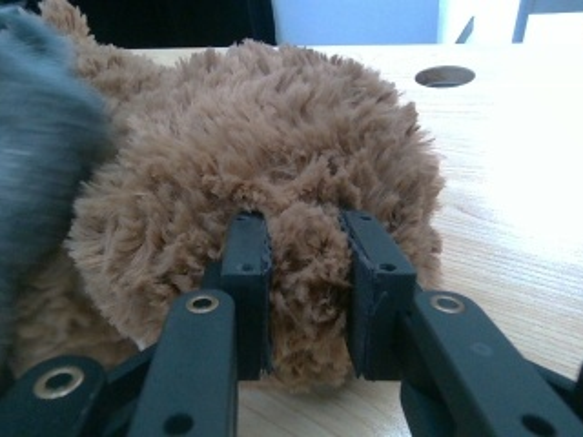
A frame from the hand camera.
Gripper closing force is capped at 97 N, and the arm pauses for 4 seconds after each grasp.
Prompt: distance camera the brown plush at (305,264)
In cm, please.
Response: 8.8 centimetres

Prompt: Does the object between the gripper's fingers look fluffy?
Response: Yes, it looks fluffy.

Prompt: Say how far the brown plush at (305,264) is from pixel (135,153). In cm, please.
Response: 5.0 centimetres

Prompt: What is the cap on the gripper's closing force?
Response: The closing force is capped at 97 N.

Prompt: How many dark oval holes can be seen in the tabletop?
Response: There is one hole in the tabletop.

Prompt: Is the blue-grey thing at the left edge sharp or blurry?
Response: Blurry.

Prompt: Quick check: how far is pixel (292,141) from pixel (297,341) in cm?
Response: 4.8 centimetres

